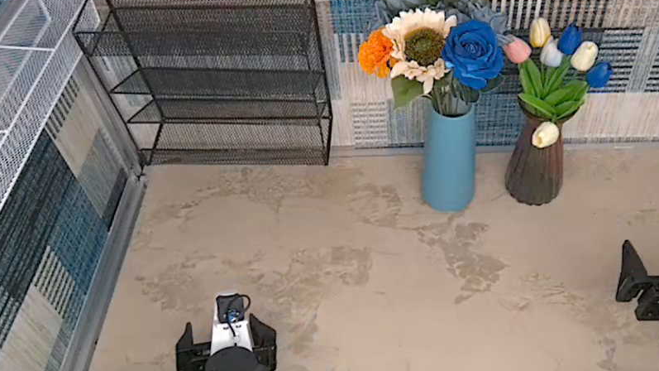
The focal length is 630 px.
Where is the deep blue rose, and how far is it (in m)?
(476, 51), 0.706 m
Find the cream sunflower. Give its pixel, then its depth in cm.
(419, 45), 78.0 cm
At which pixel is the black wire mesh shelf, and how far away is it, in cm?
(215, 72), 113.0 cm
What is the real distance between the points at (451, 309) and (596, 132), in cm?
51.4
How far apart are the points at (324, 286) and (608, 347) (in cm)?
46.6
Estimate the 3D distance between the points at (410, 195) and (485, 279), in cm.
22.5
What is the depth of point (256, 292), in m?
1.037
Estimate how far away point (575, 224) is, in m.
1.135
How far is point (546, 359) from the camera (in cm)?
95.4
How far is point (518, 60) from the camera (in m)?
0.971
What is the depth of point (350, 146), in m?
1.268
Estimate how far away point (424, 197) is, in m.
1.155
